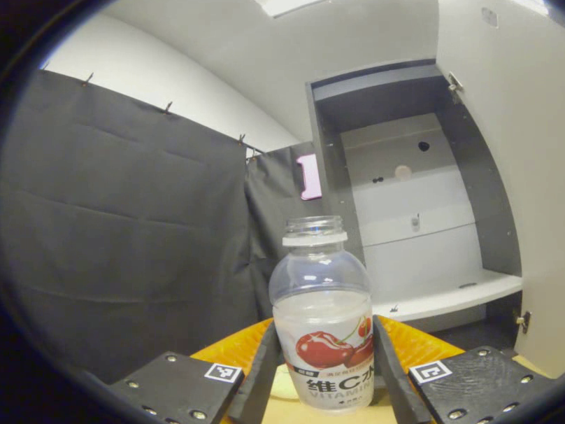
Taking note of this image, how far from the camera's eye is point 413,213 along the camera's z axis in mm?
372

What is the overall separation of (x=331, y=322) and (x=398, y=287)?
351 millimetres

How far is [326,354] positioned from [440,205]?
0.391 m

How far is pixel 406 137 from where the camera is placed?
1.265ft

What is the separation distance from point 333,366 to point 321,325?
3.3 cm

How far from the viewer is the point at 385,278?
1.257 feet

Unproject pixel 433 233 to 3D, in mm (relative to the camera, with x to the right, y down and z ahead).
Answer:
(281, 50, 351)

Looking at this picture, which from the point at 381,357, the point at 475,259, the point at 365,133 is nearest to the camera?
the point at 381,357

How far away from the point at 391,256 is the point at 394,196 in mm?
134

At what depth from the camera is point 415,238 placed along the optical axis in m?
0.366

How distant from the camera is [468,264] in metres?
0.307

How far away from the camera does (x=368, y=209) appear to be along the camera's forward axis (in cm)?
41.3

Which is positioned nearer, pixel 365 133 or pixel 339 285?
pixel 339 285

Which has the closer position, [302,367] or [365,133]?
[302,367]

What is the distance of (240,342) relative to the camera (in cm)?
10.8

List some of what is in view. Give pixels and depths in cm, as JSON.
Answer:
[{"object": "cabinet", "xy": [413, 227], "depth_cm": 37.0}]

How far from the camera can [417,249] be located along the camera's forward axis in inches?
14.20

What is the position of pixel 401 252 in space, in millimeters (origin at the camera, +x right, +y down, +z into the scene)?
(223, 90, 375)
